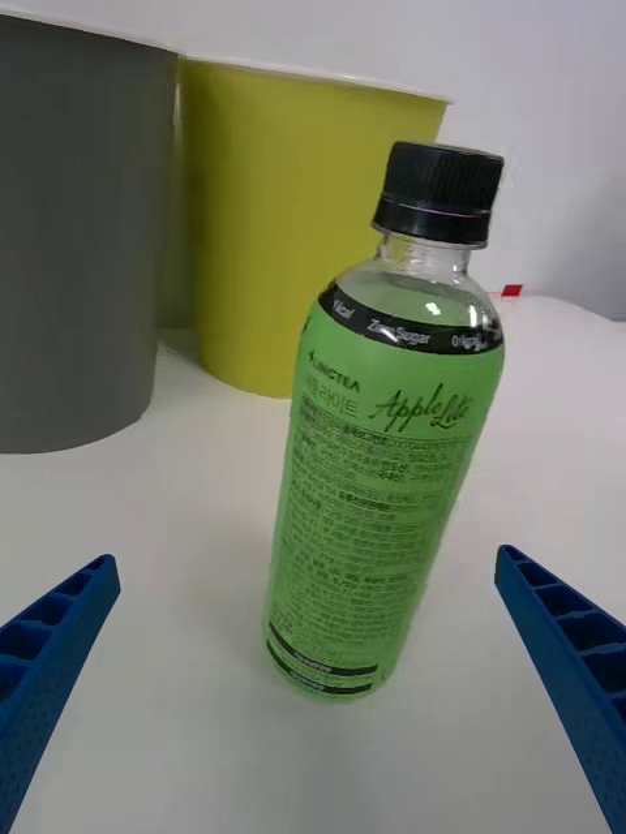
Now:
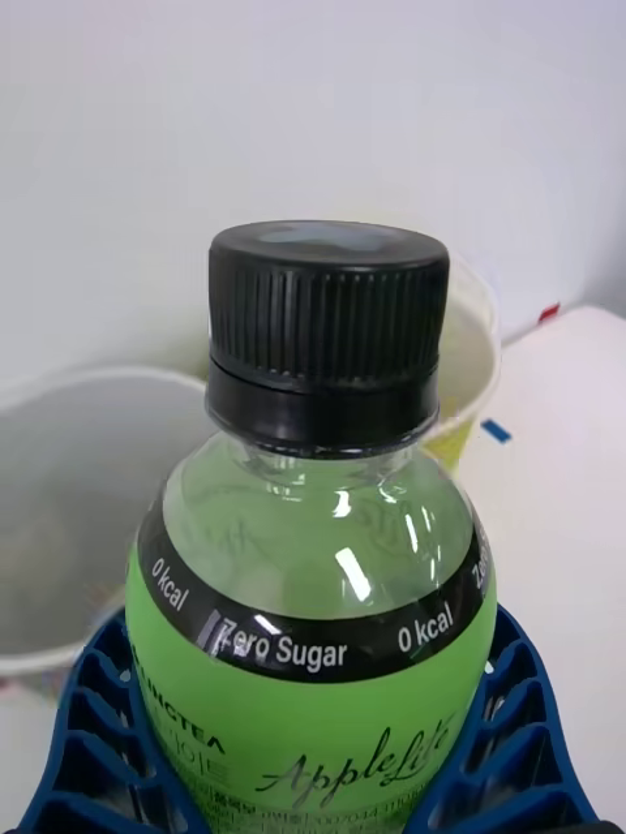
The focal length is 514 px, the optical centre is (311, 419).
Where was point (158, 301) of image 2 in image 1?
[141, 12]
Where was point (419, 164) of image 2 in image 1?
[411, 23]
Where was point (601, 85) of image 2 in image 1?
[580, 41]
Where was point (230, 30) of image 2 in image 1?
out of view
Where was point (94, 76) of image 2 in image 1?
out of view
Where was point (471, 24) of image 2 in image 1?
out of view
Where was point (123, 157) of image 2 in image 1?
out of view
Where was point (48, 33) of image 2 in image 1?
out of view
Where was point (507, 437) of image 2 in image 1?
hidden
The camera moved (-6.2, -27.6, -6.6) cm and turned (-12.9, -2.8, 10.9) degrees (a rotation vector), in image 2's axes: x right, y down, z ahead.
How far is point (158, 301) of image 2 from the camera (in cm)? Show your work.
Match in image 1: (141, 12)
Lens distortion: small
Corrected for the turn = (141, 12) rotated by (12.9, 2.8, -10.9) degrees = (30, -157)
Shift in y = -157 − 301 = -458 px
Pixels from centre = -157 − 419 = -576 px
Depth = (focal length × move down − pixels from centre × move ahead) ÷ shift = (514 × (-27.6) − (-576) × (-6.6)) ÷ (-458) = (-14186.4 − 3801.6) ÷ (-458) = -17988 ÷ (-458) = 39.3 cm
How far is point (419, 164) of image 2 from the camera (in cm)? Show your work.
Match in image 1: (411, 23)
Lens distortion: small
Corrected for the turn = (411, 23) rotated by (12.9, 2.8, -10.9) degrees = (356, -229)
Shift in y = -229 − 164 = -393 px
Pixels from centre = -229 − 419 = -648 px
Depth = (focal length × move down − pixels from centre × move ahead) ÷ shift = (514 × (-27.6) − (-648) × (-6.6)) ÷ (-393) = (-14186.4 − 4276.8) ÷ (-393) = -18463.2 ÷ (-393) = 47.0 cm
